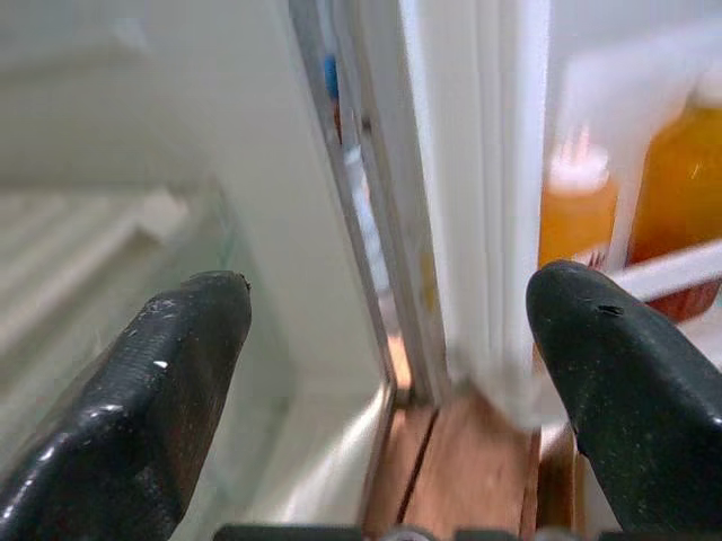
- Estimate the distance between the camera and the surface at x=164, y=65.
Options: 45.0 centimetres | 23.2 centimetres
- 23.2 centimetres
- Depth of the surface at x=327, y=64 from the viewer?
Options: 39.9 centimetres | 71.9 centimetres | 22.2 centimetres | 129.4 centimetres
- 22.2 centimetres
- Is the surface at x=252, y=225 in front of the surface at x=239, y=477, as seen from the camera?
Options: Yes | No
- Yes
